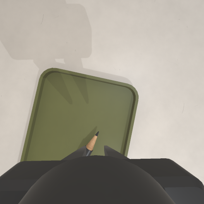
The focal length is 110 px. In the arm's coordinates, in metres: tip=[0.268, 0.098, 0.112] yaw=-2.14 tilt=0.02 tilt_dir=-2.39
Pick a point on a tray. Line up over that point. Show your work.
Tray: pixel (79, 115)
Spot straight below the gripper: (94, 136)
Gap right in the picture ~ -0.029 m
Gap up in the picture ~ 0.037 m
Picture right, in the arm's axes = (cos(yaw), sin(yaw)) = (cos(-2.14), sin(-2.14)) = (-0.539, -0.842)
Picture up, in the arm's axes = (-sin(yaw), cos(yaw)) = (0.842, -0.539)
Move = gap right * picture right + gap up * picture up = -0.029 * (-0.539, -0.842) + 0.037 * (0.842, -0.539) = (0.047, 0.004) m
New position = tip + move = (0.268, 0.098) + (0.047, 0.004) = (0.315, 0.102) m
Distance to move = sqrt(0.047**2 + 0.004**2) = 0.047 m
Lined up before moving (within 0.02 m)? 0.047 >= 0.02, so no
